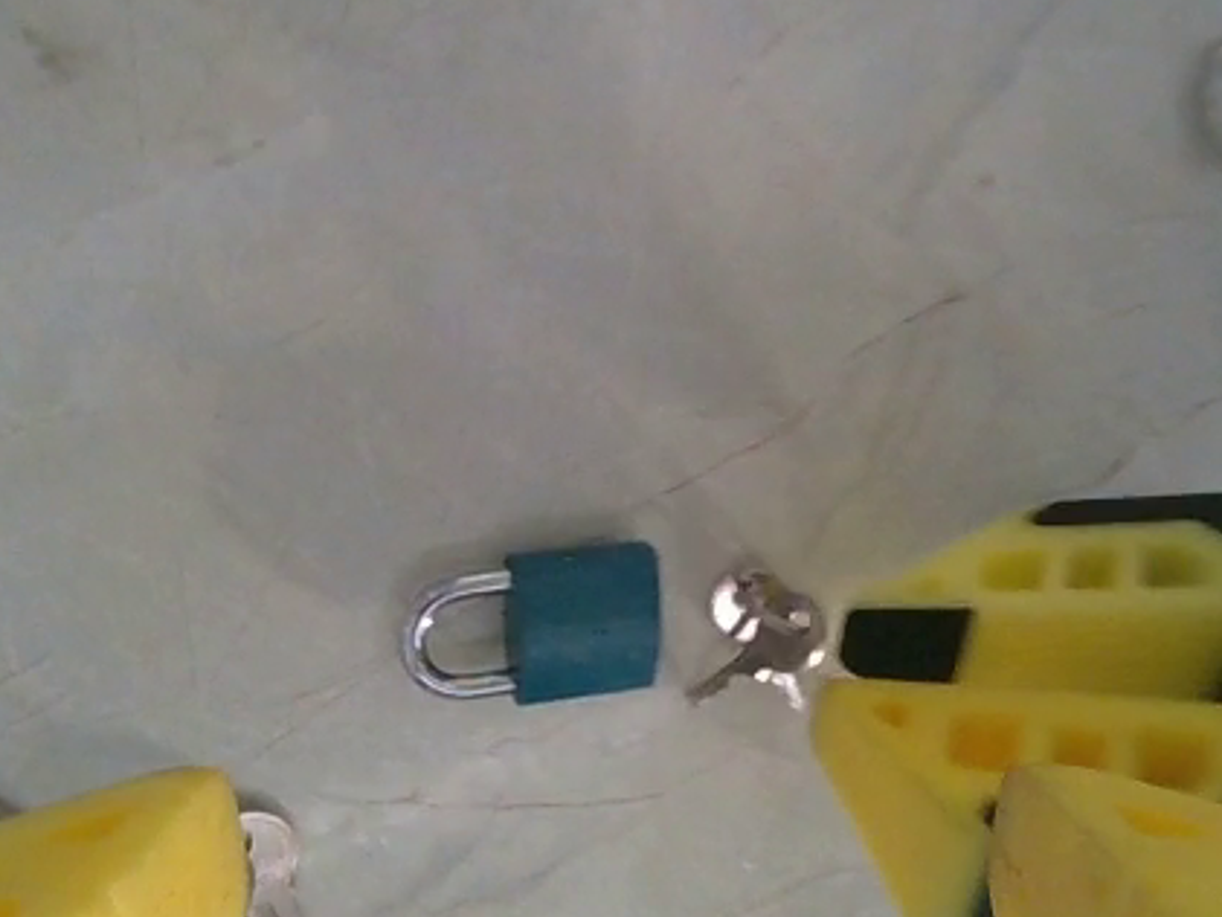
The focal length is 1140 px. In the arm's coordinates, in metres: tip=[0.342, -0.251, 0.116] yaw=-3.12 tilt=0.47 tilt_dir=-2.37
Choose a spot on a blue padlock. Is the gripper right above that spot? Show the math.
Blue padlock: at (581, 625)
Going straight down, the gripper lands at: (402, 542)
Error right in the picture ≈ 0.027 m
Error up in the picture ≈ -0.014 m
Picture right, in the arm's axes = (cos(yaw), sin(yaw)) = (cos(-3.12), sin(-3.12)) = (-1.000, -0.022)
Picture up, in the arm's axes = (-sin(yaw), cos(yaw)) = (0.022, -1.000)
Move = error right · picture right + error up · picture up = 0.027 · (-1.000, -0.022) + (-0.014) · (0.022, -1.000) = (-0.027, 0.013) m
Target = tip + move = (0.342, -0.251) + (-0.027, 0.013) = (0.315, -0.238) m
Length of the move = √((-0.027)² + 0.013²) = 0.030 m
Lined up (within 0.02 m)? 0.030 ≥ 0.02, so no
